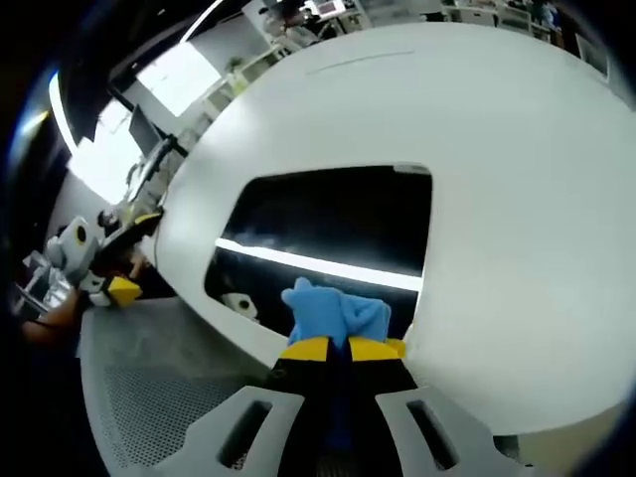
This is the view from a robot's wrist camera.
Input: Point (243, 305) or point (288, 297): which one is farther away from the camera?
a) point (243, 305) b) point (288, 297)
Output: a) point (243, 305)
Input: how far away is point (253, 310) from the camera in this shot
a) 29 centimeters b) 10 centimeters c) 17 centimeters
Output: c) 17 centimeters
Input: depth from camera for point (461, 208)
a) 6 centimeters b) 13 centimeters
Output: b) 13 centimeters
Input: At what distance from the camera does point (170, 135) appear?
a) 48 centimeters b) 69 centimeters
Output: b) 69 centimeters
